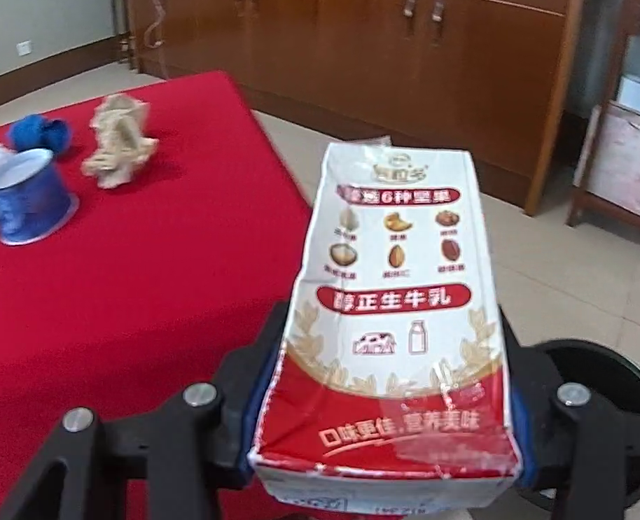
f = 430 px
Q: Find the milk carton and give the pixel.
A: x=396, y=322
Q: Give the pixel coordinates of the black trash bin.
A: x=620, y=378
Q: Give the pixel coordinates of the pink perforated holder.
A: I can't tell, because I don't see any pink perforated holder.
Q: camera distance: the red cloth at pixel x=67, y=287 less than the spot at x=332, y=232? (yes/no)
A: no
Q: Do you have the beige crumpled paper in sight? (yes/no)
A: yes
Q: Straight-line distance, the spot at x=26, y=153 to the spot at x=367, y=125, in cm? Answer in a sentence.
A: The estimated distance from the spot at x=367, y=125 to the spot at x=26, y=153 is 114.7 centimetres.
